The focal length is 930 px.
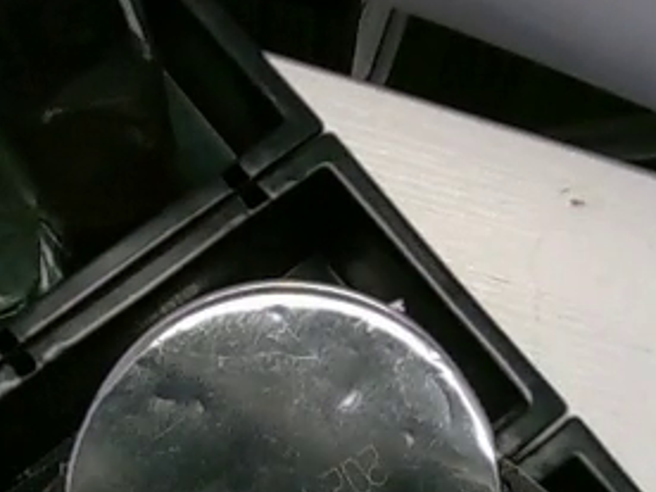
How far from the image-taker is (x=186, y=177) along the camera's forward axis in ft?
1.04

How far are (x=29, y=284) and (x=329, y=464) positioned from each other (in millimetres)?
222

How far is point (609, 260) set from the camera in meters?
0.39

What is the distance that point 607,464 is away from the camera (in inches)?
10.92

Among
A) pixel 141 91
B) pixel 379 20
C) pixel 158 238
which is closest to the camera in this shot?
pixel 141 91

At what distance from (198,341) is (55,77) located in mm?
150

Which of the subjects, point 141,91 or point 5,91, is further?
point 141,91

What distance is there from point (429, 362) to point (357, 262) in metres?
0.21

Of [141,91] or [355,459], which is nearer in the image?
[355,459]

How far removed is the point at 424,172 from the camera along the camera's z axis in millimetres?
396

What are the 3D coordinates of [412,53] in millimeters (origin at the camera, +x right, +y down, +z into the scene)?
(37, -83, 425)

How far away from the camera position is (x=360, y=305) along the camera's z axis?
0.13m

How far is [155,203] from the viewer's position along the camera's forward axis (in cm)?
31.7

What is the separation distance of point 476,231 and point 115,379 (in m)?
0.28

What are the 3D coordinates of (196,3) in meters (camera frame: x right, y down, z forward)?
(-0.044, -0.080, 0.323)

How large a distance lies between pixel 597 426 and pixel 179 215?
184mm

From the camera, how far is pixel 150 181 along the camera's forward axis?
30.8 cm

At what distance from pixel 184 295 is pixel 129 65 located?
3.12 inches

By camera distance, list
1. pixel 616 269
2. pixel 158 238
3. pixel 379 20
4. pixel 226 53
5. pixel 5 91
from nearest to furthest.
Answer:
pixel 5 91 → pixel 158 238 → pixel 226 53 → pixel 616 269 → pixel 379 20

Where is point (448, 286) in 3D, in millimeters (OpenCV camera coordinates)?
(38, 13, 295)

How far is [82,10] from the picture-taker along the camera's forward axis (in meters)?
0.24

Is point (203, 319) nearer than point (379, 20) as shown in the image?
Yes

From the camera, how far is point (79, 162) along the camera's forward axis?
0.29 meters
